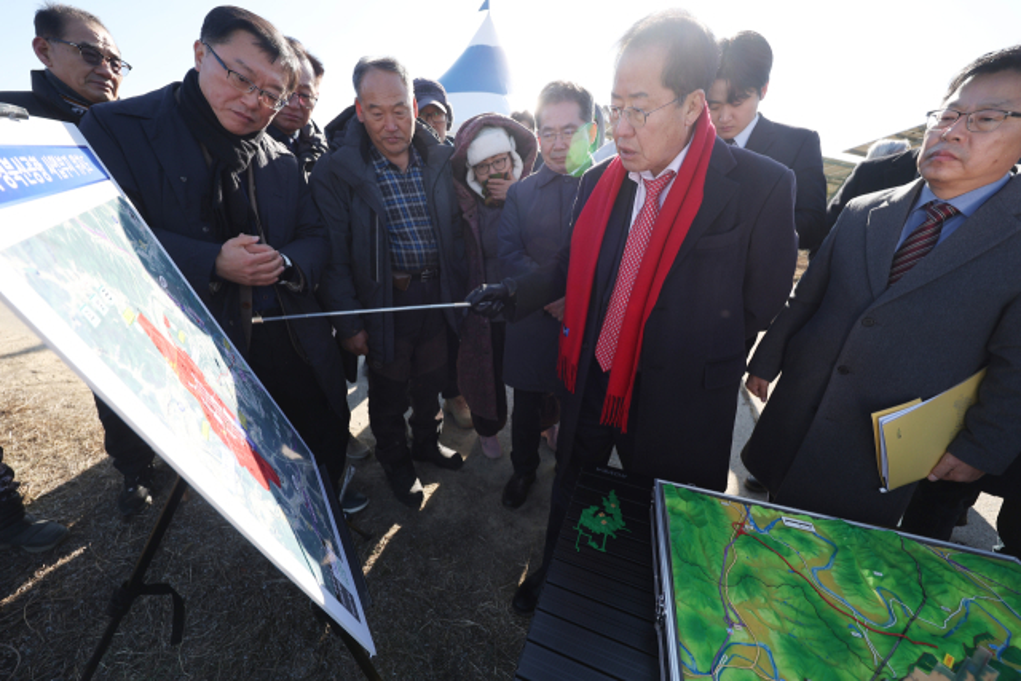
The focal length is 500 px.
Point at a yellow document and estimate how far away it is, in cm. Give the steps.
Pixel: (922, 433)
Edge pixels: (881, 474), (985, 370)
Size in pixels = sqrt((985 - 881)^2 + (474 - 370)^2) = 147 px
True size: about 30.6 cm
Depth = focal length * true size / size in pixels = 500 * 30.6 / 147 = 104.1 cm
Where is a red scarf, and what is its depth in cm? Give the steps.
Pixel: (646, 273)
Edge pixels: (573, 391), (707, 107)
Size in pixels = sqrt((707 - 573)^2 + (391 - 107)^2) = 314 px
True size: about 71.0 cm
Depth = focal length * true size / size in pixels = 500 * 71.0 / 314 = 113.1 cm
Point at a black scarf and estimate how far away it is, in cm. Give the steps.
Pixel: (222, 161)
Edge pixels: (193, 69), (241, 233)
Size in pixels = sqrt((241 - 193)^2 + (233 - 69)^2) = 171 px
True size: about 40.2 cm
Depth = focal length * true size / size in pixels = 500 * 40.2 / 171 = 117.5 cm
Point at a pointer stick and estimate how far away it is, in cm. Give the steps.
Pixel: (358, 311)
Edge pixels: (252, 319), (469, 303)
Size in pixels = sqrt((469 - 252)^2 + (319 - 303)^2) = 218 px
True size: about 54.2 cm
Depth = focal length * true size / size in pixels = 500 * 54.2 / 218 = 124.3 cm
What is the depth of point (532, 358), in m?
1.593
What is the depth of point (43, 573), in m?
1.398
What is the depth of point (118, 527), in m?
1.559
